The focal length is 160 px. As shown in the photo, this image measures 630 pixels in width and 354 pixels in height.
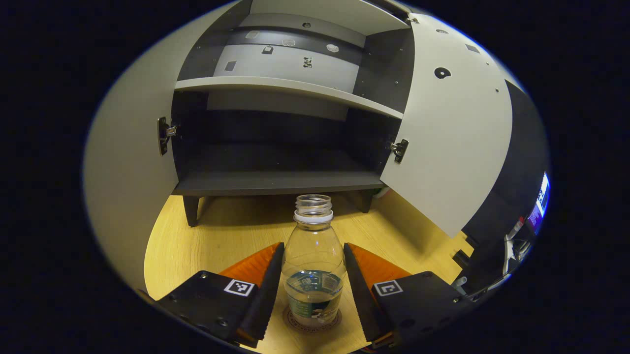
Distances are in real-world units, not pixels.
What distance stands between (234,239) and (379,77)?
0.597 meters

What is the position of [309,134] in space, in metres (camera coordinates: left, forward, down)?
(0.014, 0.496, -0.168)

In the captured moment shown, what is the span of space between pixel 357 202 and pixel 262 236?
276 mm

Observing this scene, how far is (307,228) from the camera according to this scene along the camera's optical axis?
0.410 ft

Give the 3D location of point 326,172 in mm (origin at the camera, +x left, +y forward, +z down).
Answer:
(-25, 328, -16)

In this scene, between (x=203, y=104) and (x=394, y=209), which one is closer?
(x=203, y=104)

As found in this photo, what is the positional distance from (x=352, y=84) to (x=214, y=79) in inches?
18.45

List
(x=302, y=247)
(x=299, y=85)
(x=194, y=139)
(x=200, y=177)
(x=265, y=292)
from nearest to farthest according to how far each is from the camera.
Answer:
1. (x=265, y=292)
2. (x=302, y=247)
3. (x=299, y=85)
4. (x=200, y=177)
5. (x=194, y=139)

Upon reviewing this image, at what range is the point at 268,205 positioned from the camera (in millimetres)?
376

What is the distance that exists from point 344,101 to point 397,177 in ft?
0.680

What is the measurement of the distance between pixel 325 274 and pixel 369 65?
1.991 ft

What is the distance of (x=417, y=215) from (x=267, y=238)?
1.519 ft

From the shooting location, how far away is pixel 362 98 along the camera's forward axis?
226 mm

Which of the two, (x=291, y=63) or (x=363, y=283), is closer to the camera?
(x=363, y=283)

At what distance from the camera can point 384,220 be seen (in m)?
0.395

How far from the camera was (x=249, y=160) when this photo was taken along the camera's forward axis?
0.318 metres

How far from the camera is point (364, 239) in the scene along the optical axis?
0.323m

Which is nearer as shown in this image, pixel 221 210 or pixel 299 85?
pixel 299 85

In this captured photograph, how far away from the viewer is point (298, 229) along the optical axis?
130mm

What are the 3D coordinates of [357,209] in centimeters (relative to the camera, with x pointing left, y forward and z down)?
(-12.2, 42.2, 9.6)

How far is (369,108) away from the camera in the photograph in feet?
0.939

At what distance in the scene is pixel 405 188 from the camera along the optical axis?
0.931 feet

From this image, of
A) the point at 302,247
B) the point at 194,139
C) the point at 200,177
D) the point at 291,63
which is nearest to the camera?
the point at 302,247
